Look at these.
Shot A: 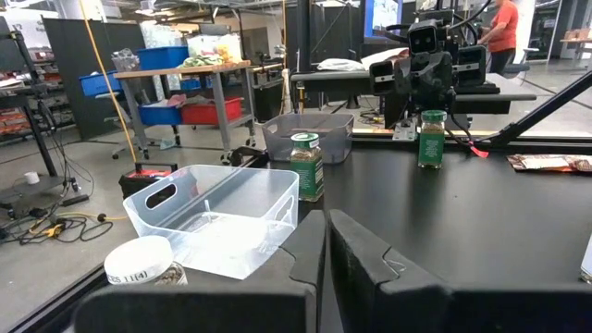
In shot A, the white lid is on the left.
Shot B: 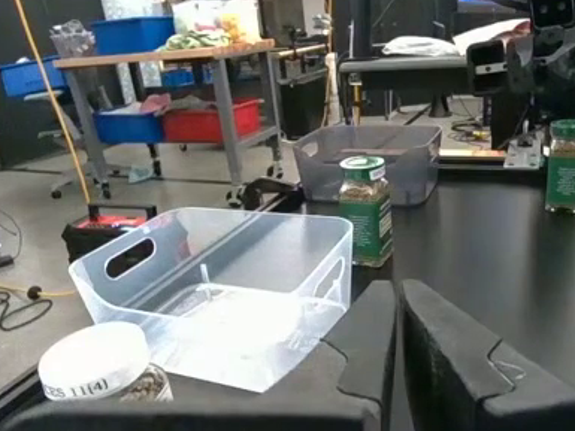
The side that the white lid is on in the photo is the left.
